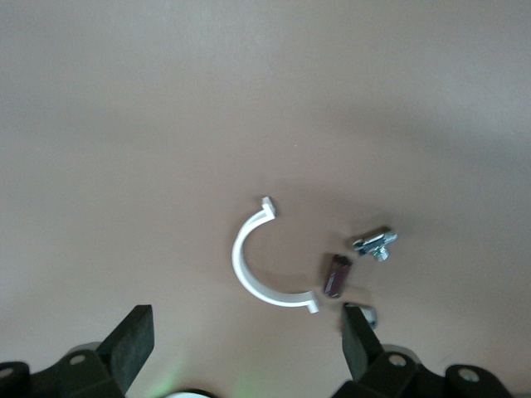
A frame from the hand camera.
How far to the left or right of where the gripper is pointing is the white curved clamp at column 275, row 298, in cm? right: 2.2 cm
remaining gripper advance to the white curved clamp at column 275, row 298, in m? approx. 0.328 m
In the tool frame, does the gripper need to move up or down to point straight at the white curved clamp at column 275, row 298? down
